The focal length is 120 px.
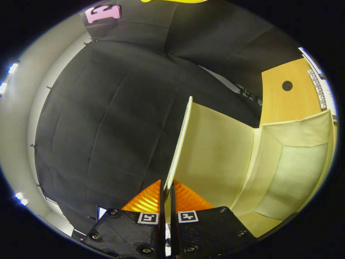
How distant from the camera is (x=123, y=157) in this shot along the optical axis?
2.275 feet

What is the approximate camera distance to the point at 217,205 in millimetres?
169

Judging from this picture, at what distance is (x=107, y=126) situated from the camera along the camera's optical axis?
673 mm

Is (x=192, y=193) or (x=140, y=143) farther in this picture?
(x=140, y=143)

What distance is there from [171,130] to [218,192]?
57.7 cm

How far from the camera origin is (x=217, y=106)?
29.98 inches

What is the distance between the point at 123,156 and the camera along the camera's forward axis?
0.693 metres

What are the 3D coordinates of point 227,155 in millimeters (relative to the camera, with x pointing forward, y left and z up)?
(201, -104, -54)

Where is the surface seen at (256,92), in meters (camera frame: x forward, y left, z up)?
(0.673, -0.624, 0.322)

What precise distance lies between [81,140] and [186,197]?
85.9 cm

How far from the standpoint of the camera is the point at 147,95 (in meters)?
0.701

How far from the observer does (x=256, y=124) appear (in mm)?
830

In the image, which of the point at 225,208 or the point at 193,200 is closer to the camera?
the point at 225,208

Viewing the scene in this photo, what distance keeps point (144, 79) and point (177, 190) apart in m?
0.755

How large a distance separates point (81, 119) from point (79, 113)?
0.060 metres

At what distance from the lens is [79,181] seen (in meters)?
0.642

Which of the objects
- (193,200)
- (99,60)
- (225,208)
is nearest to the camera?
(225,208)

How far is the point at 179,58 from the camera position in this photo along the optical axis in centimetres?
69.4

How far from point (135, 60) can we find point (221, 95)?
0.661 metres

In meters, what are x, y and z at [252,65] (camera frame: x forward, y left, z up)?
(0.447, -0.455, 0.415)

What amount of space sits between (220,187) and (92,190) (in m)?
0.975

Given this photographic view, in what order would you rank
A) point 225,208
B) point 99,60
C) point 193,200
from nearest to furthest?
point 225,208 → point 193,200 → point 99,60

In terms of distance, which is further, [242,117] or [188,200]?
[242,117]
